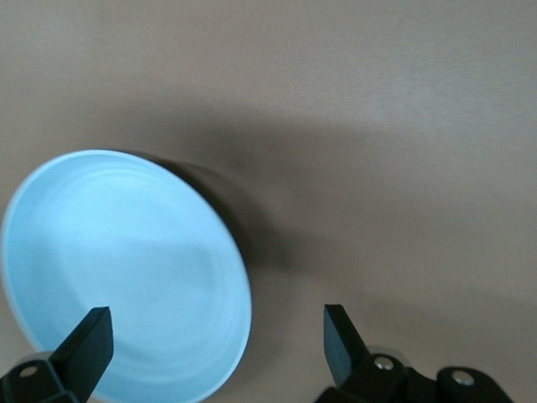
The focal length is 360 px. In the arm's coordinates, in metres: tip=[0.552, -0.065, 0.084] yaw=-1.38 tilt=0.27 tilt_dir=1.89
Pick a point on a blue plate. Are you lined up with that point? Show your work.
Blue plate: at (104, 228)
Going straight down, the gripper lands at: (259, 249)
Offset right in the image ≈ -0.119 m
Offset up in the image ≈ 0.009 m
Image right, in the arm's axes = (cos(yaw), sin(yaw)) = (cos(-1.38), sin(-1.38)) = (0.190, -0.982)
Image up, in the arm's axes = (-sin(yaw), cos(yaw)) = (0.982, 0.190)
Move = offset right · image right + offset up · image up = -0.119 · (0.190, -0.982) + 0.009 · (0.982, 0.190) = (-0.014, 0.119) m
New position = tip + move = (0.552, -0.065) + (-0.014, 0.119) = (0.538, 0.054) m
Distance to move = √((-0.014)² + 0.119²) = 0.120 m
Lined up (within 0.02 m)? 0.120 ≥ 0.02, so no
